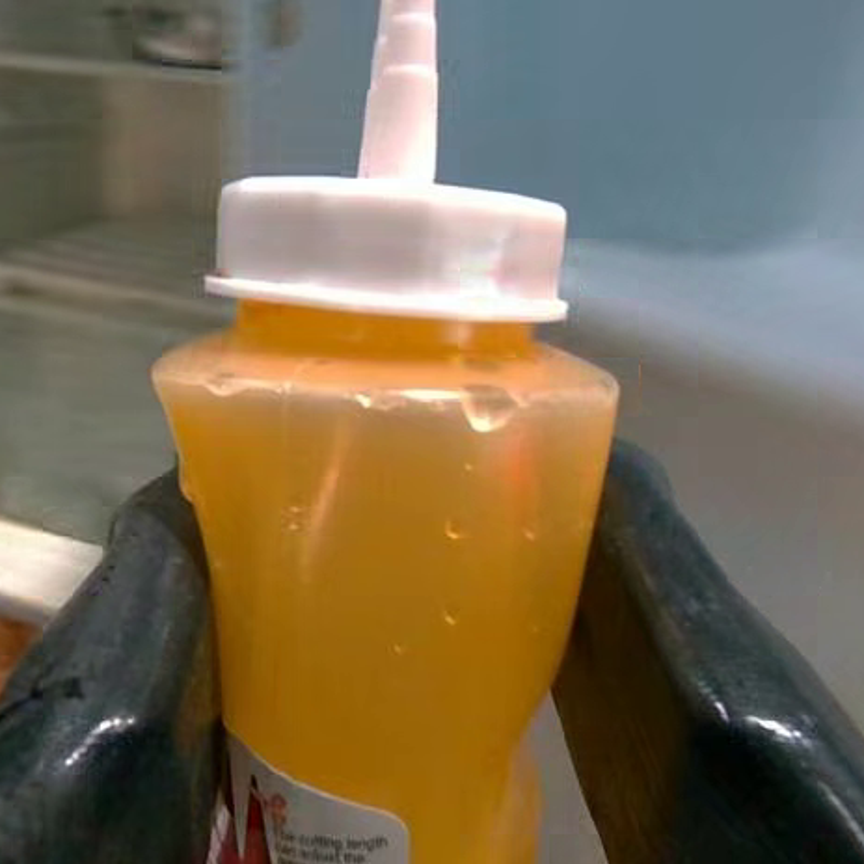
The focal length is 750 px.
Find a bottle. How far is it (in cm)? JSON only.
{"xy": [391, 457], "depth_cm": 6.0}
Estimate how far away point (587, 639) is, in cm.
7.4
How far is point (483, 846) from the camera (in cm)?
7.5
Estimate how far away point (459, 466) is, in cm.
6.1
